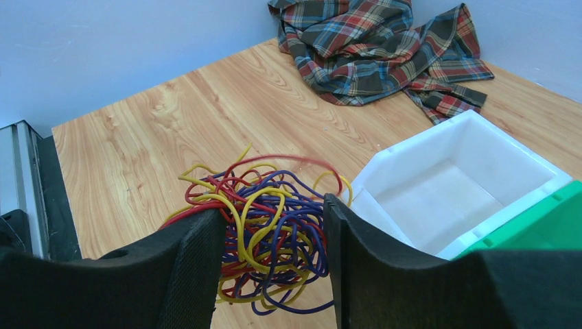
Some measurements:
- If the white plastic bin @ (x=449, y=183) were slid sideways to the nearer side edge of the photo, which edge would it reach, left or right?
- Right.
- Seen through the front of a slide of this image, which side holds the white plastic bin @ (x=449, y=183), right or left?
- Right.
